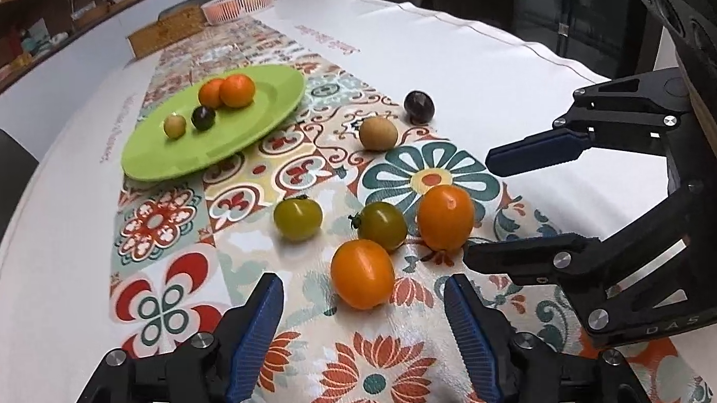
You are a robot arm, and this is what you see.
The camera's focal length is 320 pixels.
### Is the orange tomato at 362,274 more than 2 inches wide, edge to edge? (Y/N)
N.

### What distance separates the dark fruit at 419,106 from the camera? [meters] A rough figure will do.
0.26 meters.

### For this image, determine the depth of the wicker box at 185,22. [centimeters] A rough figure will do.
78 centimeters.

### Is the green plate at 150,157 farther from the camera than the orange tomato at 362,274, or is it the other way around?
The green plate.

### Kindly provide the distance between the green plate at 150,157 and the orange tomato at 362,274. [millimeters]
264 millimeters.

